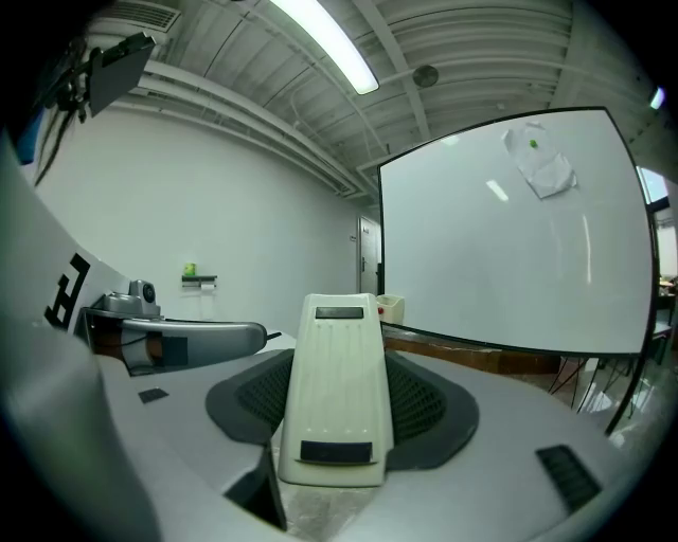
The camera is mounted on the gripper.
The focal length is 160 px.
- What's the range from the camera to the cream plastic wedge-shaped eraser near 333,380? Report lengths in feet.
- Roughly 0.2 feet from the viewpoint.
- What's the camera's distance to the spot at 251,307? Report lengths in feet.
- I'd say 5.1 feet.
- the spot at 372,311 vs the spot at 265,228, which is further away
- That would be the spot at 265,228.
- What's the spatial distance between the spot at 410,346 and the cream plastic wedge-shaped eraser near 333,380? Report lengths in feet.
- Somewhere around 7.1 feet.
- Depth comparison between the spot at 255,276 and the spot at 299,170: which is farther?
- the spot at 299,170
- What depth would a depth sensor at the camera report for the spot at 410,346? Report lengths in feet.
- Around 5.9 feet.
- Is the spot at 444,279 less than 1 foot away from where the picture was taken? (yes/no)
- no
